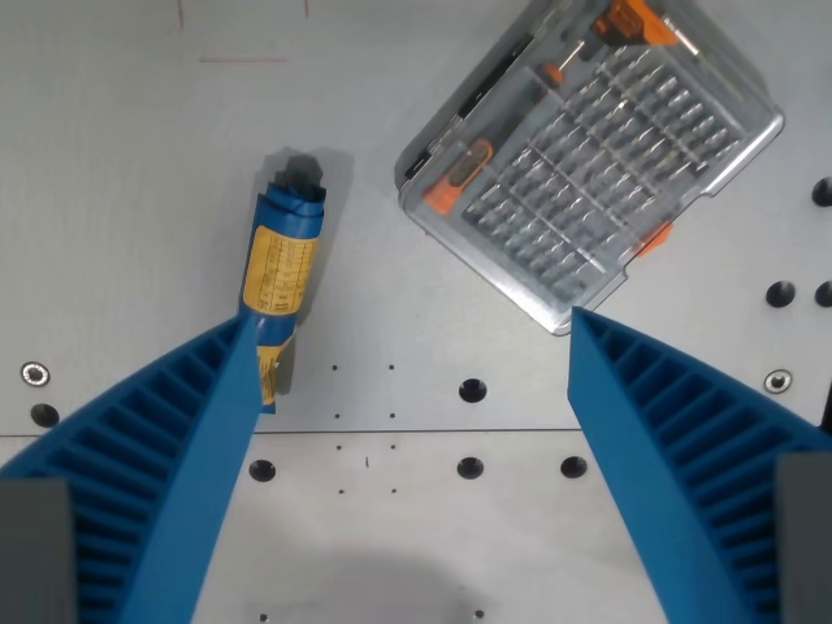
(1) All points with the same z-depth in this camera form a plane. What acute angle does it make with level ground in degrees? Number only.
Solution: 26
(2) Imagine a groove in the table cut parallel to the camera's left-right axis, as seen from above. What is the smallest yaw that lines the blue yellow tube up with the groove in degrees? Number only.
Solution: 75
